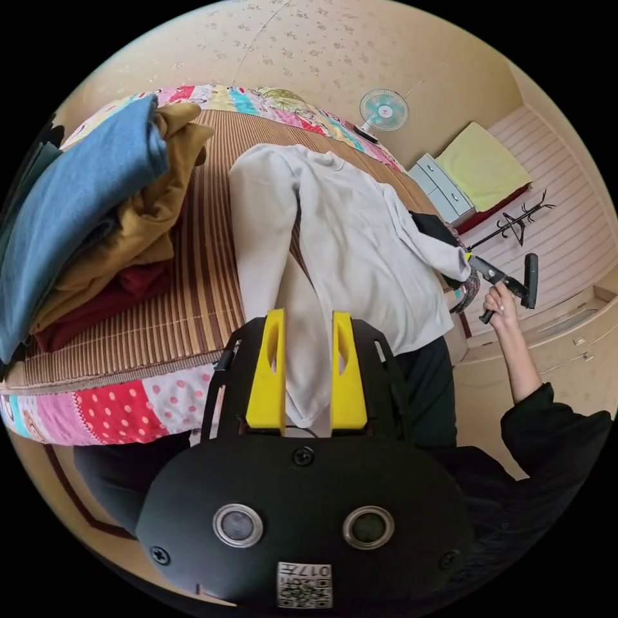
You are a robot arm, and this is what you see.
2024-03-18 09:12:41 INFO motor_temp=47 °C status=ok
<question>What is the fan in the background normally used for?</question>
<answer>It moves air around to keep people cool.</answer>
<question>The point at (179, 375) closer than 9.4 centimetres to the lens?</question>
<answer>no</answer>
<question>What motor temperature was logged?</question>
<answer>47 °C</answer>
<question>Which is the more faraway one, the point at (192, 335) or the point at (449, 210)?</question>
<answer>point at (449, 210)</answer>
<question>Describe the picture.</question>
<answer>A fisheye view shows a gripper with yellow fingers in front of a bed, where a pale long-sleeved top is spread out beside a pile of folded clothes.</answer>
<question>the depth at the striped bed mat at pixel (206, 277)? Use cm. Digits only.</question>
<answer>27.9</answer>
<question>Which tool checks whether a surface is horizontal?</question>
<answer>A spirit level</answer>
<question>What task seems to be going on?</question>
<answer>Someone seems to be folding clothes with hand-held grippers.</answer>
